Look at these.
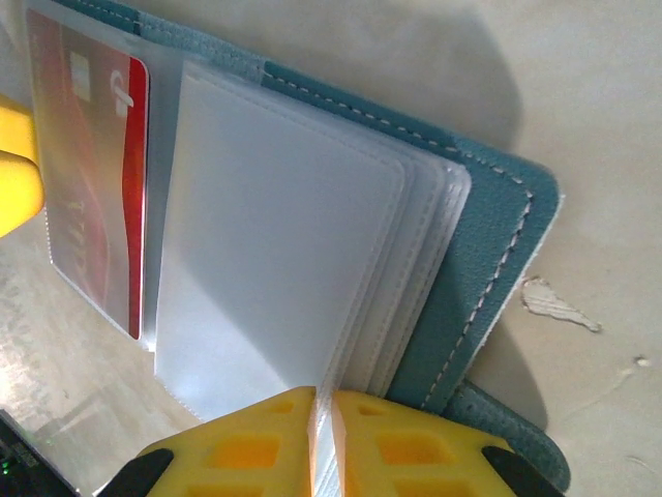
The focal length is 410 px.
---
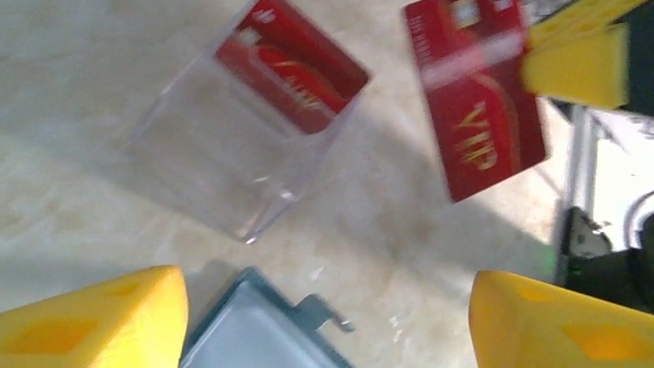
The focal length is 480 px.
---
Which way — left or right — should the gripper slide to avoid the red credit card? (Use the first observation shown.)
Right.
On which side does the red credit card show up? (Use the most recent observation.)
Right.
